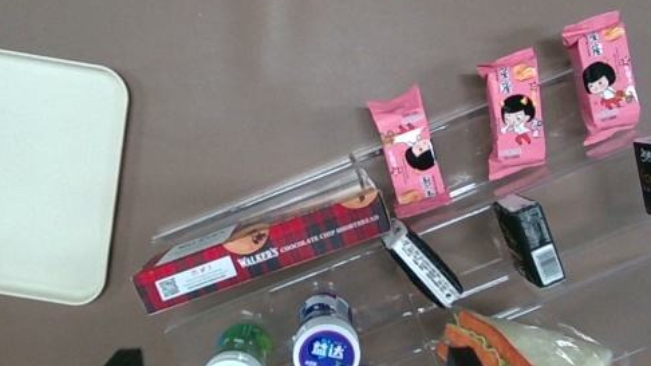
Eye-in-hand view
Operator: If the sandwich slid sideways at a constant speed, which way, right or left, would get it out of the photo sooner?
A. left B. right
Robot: B.
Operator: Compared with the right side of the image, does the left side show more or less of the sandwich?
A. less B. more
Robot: A.
